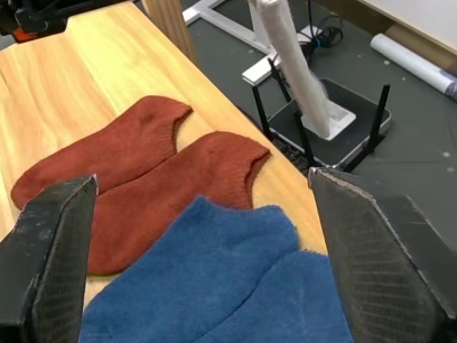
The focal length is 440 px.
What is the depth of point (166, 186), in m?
0.379
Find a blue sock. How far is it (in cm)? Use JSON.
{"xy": [211, 258], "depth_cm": 31.8}
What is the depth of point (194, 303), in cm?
30.0
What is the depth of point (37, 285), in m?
0.063
